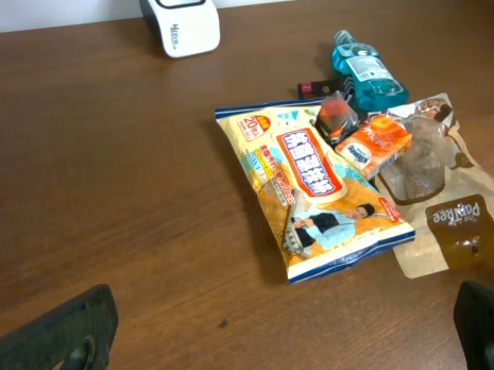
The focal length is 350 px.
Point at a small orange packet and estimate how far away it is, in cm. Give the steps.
Pixel: (373, 147)
Endpoints: (360, 126), (390, 163)
Apparent span = sqrt((390 - 360)^2 + (163 - 126)^2) = 48 px
True span ≈ 5.7 cm
Depth = focal length * true span / apparent span = 350 * 5.7 / 48 = 41.6 cm
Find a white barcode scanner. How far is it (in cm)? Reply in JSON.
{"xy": [176, 7], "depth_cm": 47.9}
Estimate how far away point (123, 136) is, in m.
0.40
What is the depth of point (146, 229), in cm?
33.0
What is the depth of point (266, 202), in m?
0.35
